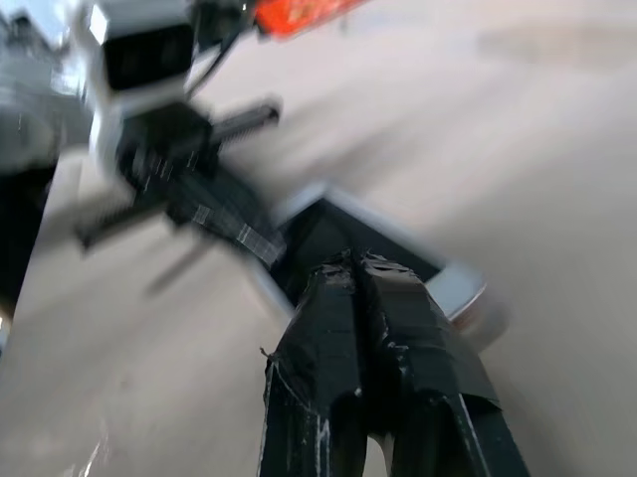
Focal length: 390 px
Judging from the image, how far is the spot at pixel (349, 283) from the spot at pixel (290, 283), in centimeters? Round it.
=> 7 cm
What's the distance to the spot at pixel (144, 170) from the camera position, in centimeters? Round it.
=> 18 cm
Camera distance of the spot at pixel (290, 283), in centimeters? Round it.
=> 15 cm
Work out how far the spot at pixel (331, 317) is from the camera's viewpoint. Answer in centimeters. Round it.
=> 7 cm
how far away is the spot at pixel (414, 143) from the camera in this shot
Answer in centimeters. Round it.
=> 22 cm
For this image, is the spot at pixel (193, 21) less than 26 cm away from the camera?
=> yes
